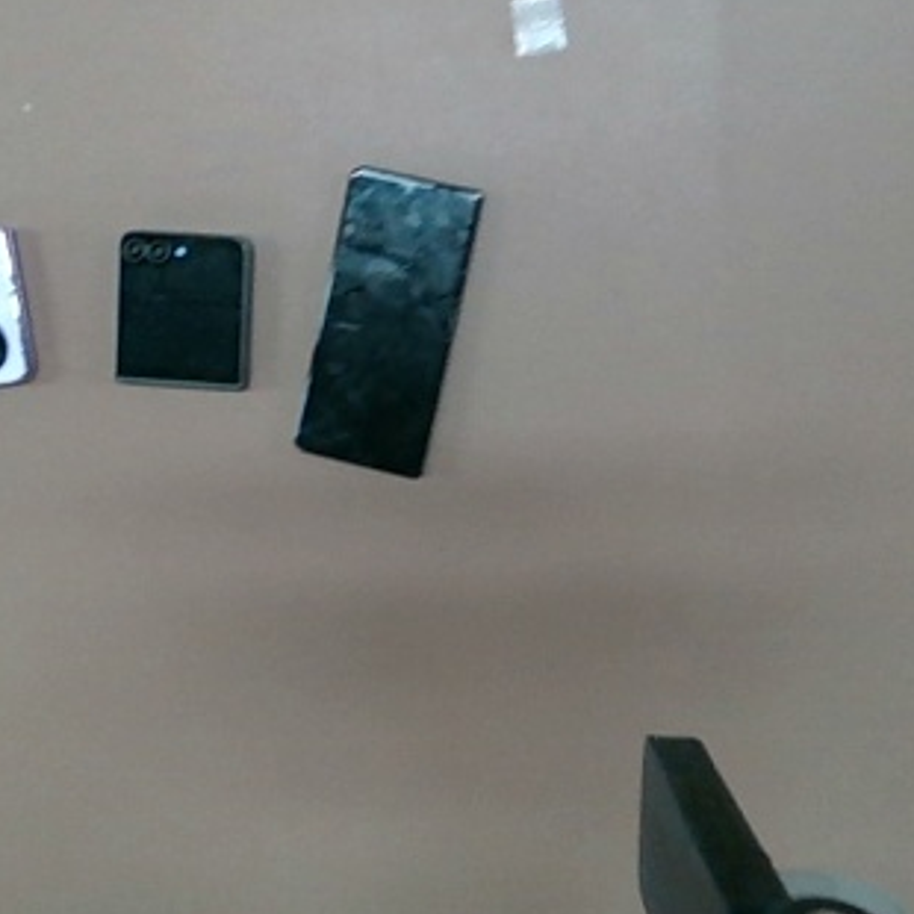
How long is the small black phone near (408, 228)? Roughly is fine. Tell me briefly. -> close to 16 centimeters
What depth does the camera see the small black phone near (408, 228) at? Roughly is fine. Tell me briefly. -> Around 60 centimeters.
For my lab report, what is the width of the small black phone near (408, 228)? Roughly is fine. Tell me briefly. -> Around 7 centimeters across.
